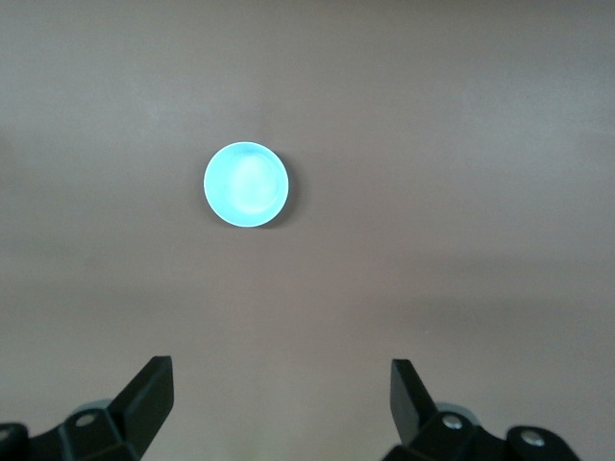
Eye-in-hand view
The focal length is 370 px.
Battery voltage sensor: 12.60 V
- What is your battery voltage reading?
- 12.60 V
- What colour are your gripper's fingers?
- Black
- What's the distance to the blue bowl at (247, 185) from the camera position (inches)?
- Depth: 22.2 inches.
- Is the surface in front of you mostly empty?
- Yes, most of the surface is bare.
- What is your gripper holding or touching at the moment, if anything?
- My gripper isn't holding or touching anything.
